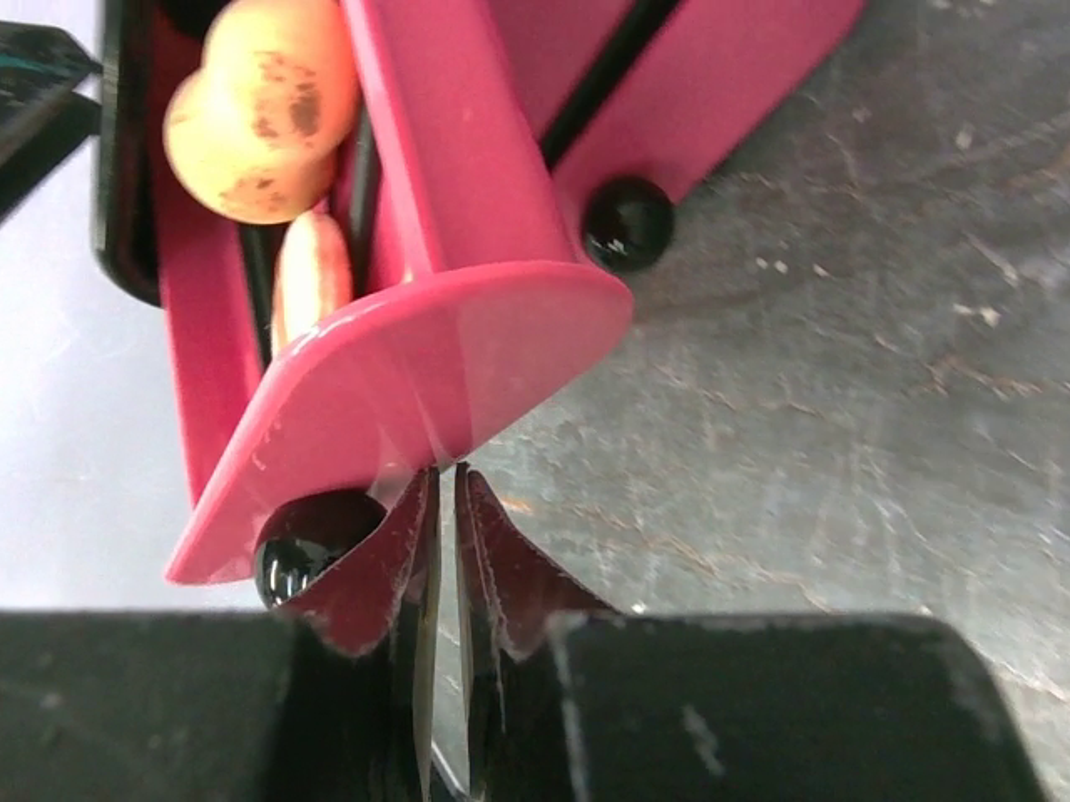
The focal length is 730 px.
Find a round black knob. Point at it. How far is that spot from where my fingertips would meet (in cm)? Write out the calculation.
Where the fingertips would meet: at (446, 485), depth ≈ 15.0 cm
Round black knob: at (627, 221), depth ≈ 22.0 cm
Forward = object depth − fingertip depth = 22.0 − 15.0 = 7.0 cm
Right of the fingertips ≈ 5.4 cm
Down from the fingertips ≈ -7.2 cm
Distance = √(forward² + right² + down²) = √(7.0² + 5.4² + (-7.2)²) = 11.4 cm
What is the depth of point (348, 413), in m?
0.12
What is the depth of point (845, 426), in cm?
19.7
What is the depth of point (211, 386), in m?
0.24
